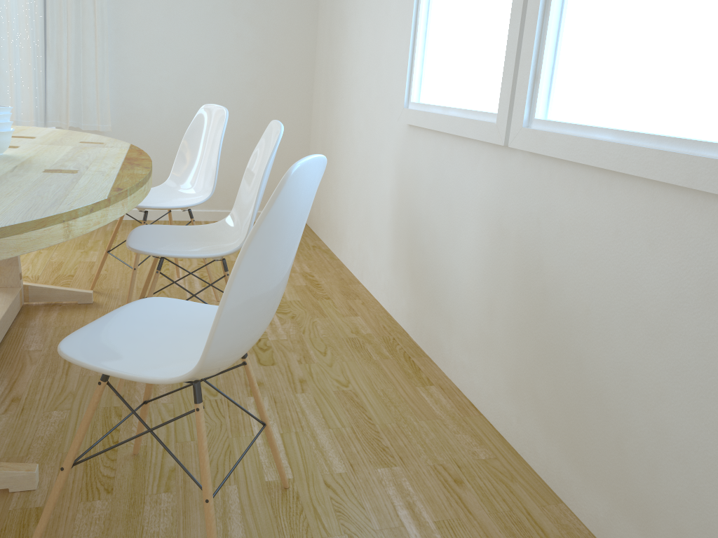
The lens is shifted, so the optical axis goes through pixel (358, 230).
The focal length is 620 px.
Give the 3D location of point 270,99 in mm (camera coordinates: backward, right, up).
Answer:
(-4406, -630, 929)

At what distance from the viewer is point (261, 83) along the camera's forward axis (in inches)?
172

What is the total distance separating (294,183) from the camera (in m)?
1.14

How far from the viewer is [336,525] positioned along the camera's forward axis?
1508mm

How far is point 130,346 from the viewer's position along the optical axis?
1343 millimetres

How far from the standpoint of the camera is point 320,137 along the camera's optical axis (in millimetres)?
4288

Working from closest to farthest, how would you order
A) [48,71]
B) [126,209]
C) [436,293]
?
[126,209], [436,293], [48,71]

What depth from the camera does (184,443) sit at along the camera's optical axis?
1783mm

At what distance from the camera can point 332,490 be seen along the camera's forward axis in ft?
5.37

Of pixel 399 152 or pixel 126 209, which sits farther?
pixel 399 152

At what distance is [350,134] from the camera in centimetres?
360

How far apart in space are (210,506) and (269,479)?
0.43m

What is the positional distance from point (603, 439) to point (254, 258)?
993 mm

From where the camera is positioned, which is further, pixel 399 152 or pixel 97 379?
pixel 399 152

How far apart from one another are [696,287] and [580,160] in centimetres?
42

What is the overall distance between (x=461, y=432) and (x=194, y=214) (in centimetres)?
299

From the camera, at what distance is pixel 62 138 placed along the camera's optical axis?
258cm

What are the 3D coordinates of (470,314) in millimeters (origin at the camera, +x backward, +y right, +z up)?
(-2175, 392, -296)

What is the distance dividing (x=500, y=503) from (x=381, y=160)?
1.82 m

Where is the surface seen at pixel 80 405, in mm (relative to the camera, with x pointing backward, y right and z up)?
(-1934, -866, -549)

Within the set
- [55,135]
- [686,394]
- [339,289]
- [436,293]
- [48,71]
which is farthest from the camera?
[48,71]

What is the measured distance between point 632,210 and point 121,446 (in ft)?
4.88

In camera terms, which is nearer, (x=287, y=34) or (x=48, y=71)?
(x=48, y=71)
